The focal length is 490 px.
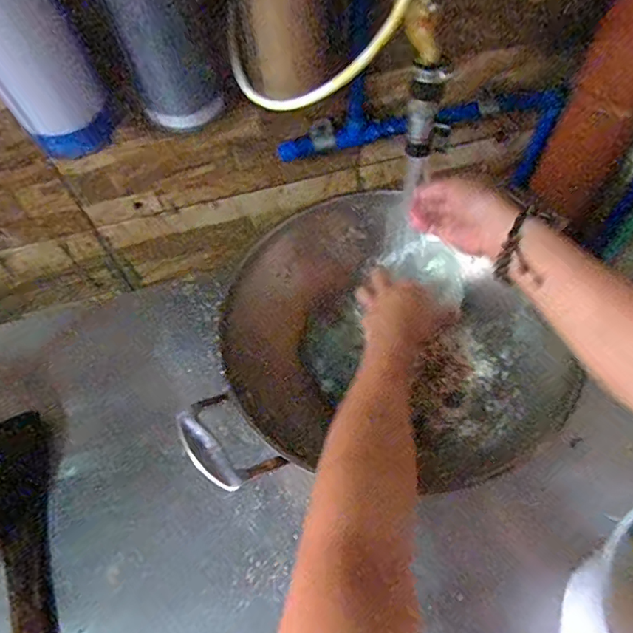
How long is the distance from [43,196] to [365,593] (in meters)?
0.61

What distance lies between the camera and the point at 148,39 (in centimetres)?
44.2

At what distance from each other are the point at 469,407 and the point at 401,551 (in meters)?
0.24

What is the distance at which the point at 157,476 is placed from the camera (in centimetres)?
49.6

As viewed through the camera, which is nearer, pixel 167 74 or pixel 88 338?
pixel 167 74

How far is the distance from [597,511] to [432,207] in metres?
0.32

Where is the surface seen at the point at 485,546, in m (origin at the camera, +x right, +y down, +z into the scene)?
(0.153, 0.208, 0.438)

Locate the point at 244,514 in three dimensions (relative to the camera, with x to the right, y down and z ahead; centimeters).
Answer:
(-6.9, 18.8, 46.4)

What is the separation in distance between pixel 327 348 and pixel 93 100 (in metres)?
0.34

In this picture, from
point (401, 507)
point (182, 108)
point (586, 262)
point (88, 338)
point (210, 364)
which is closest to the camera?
point (401, 507)

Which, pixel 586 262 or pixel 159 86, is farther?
pixel 159 86

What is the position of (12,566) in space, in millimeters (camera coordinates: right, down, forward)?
(-281, 231, 453)

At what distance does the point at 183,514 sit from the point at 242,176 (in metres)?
0.44

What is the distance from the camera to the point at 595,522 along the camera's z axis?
1.429 ft

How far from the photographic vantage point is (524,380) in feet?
1.61

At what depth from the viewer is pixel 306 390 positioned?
531 mm

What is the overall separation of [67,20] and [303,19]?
19.9 centimetres

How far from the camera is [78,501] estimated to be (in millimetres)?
489

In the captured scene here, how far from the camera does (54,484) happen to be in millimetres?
499

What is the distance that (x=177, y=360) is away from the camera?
1.846ft

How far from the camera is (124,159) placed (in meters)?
0.61

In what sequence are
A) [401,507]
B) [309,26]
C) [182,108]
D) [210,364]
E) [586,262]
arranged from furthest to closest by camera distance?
[210,364] > [182,108] > [309,26] > [586,262] > [401,507]
